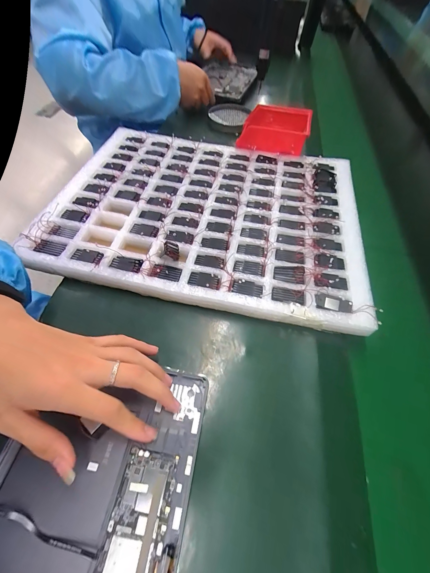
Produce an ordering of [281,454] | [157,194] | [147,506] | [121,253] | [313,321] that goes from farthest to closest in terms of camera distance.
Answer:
[157,194] > [121,253] > [313,321] > [281,454] > [147,506]

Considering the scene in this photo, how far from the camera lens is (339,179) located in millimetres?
478

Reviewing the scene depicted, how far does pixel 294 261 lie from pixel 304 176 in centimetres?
22.8

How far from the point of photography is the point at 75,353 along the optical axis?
0.218 metres

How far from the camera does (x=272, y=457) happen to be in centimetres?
25.0

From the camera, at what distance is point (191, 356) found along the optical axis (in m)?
0.295

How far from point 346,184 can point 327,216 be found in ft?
0.371

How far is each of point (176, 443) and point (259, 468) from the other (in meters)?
0.090

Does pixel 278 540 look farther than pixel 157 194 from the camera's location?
No

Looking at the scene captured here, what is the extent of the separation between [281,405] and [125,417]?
161mm

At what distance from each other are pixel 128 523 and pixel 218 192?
1.424ft

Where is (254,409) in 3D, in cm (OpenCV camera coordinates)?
(4.3, 13.4, 27.2)

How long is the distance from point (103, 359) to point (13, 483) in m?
0.122

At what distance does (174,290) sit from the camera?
0.312m

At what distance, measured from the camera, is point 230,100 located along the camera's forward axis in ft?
2.367

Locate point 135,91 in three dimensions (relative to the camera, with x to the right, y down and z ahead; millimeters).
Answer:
(-180, -439, 561)

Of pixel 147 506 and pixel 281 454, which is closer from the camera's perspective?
pixel 147 506

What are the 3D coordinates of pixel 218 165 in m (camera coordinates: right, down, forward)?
(0.006, -0.238, 0.490)

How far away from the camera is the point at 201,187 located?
44.4 centimetres

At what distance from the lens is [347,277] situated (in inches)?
13.22

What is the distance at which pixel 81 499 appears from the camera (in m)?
0.204

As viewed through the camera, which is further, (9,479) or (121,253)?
(121,253)

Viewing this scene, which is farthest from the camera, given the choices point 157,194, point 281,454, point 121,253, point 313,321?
point 157,194
